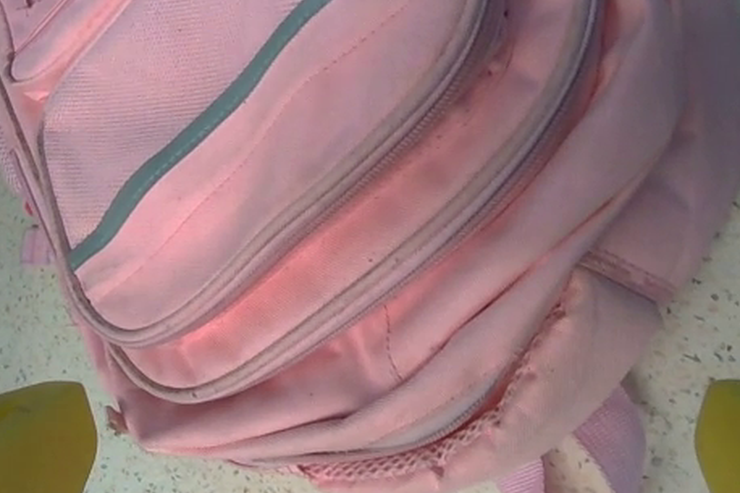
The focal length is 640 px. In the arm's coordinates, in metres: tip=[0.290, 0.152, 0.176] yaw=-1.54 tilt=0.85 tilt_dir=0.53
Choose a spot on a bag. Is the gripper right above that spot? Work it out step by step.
Bag: pixel (335, 123)
Spot straight below the gripper: (571, 378)
Offset right in the image ≈ -0.057 m
Offset up in the image ≈ 0.077 m
Image right, in the arm's axes = (cos(yaw), sin(yaw)) = (cos(-1.54), sin(-1.54)) = (0.031, -1.000)
Image up, in the arm's axes = (-sin(yaw), cos(yaw)) = (1.000, 0.031)
Move = offset right × image right + offset up × image up = -0.057 × (0.031, -1.000) + 0.077 × (1.000, 0.031) = (0.075, 0.059) m
Target = tip + move = (0.290, 0.152) + (0.075, 0.059) = (0.365, 0.211) m
Length of the move = √(0.075² + 0.059²) = 0.095 m
Lined up (within 0.02 m)? 0.095 ≥ 0.02, so no
